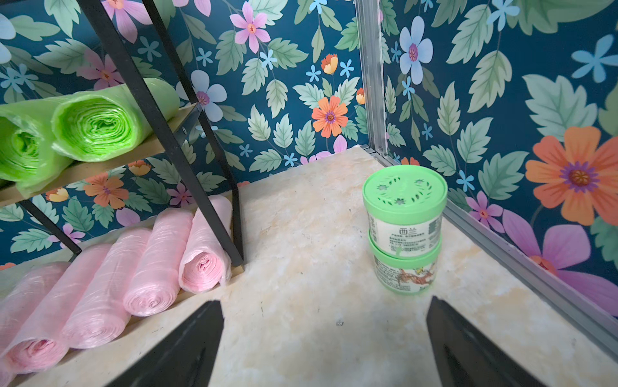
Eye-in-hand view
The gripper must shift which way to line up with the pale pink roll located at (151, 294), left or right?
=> Left.
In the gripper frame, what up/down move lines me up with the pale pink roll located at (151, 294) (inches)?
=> Down: 4.5in.
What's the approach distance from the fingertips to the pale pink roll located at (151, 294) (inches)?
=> 3.9in.
